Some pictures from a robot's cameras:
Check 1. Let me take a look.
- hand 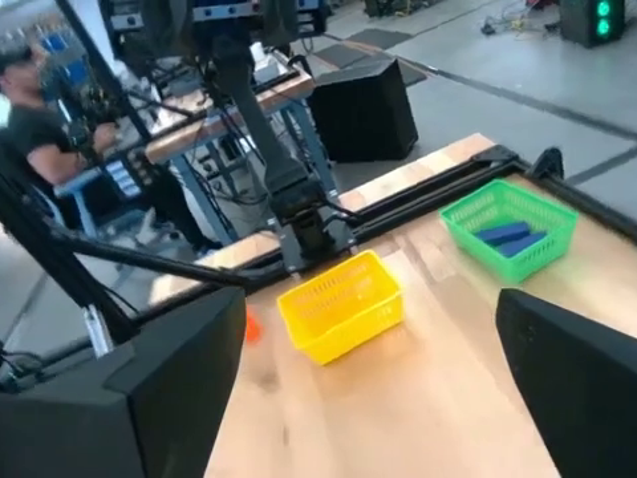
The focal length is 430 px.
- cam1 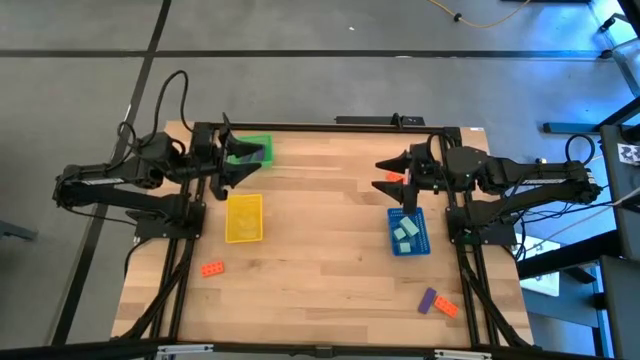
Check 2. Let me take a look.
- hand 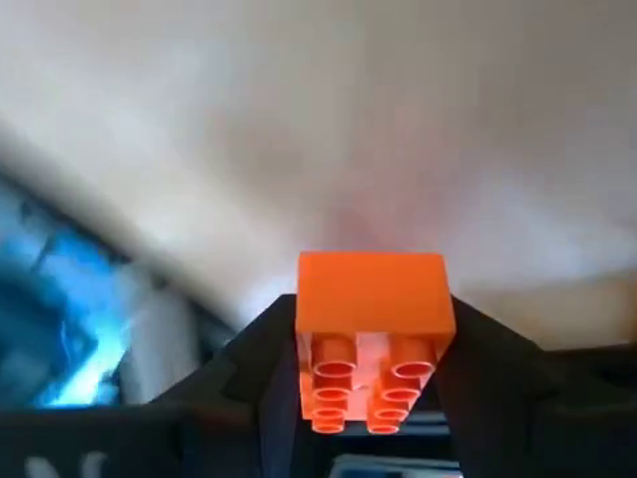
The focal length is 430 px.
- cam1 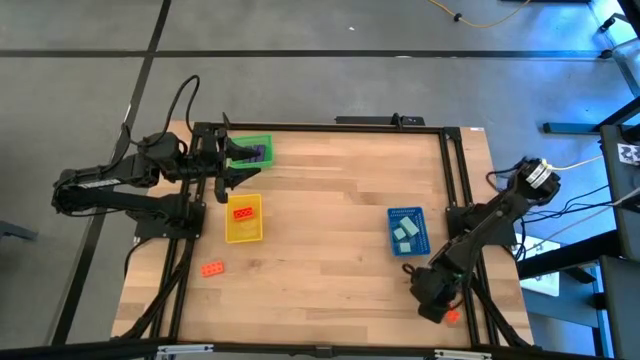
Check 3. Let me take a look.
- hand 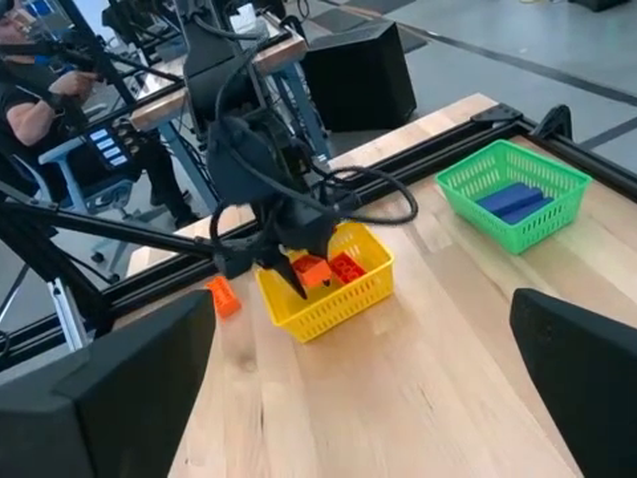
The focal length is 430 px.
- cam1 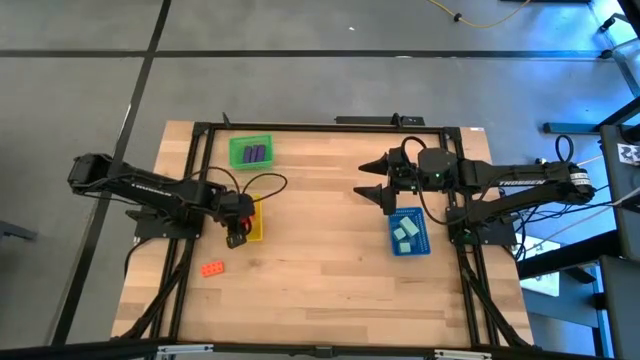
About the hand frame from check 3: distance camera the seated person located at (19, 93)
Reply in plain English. The picture puts the seated person located at (19, 93) at a depth of 1.797m.
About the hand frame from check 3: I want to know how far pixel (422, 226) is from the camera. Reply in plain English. The camera sees pixel (422, 226) at a depth of 0.588m.
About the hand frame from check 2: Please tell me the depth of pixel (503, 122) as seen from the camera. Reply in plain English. Pixel (503, 122) is at a depth of 0.085m.
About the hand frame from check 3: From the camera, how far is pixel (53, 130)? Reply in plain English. From where the picture was taken, pixel (53, 130) is about 1.855m away.
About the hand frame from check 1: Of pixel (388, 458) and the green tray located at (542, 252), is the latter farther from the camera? yep
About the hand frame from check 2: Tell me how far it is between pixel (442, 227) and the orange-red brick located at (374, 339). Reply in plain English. Pixel (442, 227) and the orange-red brick located at (374, 339) are 0.042m apart.
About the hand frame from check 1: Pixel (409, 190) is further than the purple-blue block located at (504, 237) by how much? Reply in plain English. The depth of pixel (409, 190) exceeds that of the purple-blue block located at (504, 237) by 0.189m.
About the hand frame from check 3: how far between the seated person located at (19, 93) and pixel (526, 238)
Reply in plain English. The seated person located at (19, 93) and pixel (526, 238) are 2.068m apart.
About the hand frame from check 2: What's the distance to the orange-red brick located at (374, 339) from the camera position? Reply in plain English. From where the picture was taken, the orange-red brick located at (374, 339) is about 0.086m away.
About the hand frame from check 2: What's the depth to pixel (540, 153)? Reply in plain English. The picture puts pixel (540, 153) at a depth of 0.087m.
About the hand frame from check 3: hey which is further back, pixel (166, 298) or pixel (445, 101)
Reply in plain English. For pixel (166, 298) versus pixel (445, 101), the deeper object is pixel (445, 101).
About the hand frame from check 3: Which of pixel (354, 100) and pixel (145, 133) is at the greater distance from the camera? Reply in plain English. Of pixel (354, 100) and pixel (145, 133), the camera is farther from pixel (354, 100).
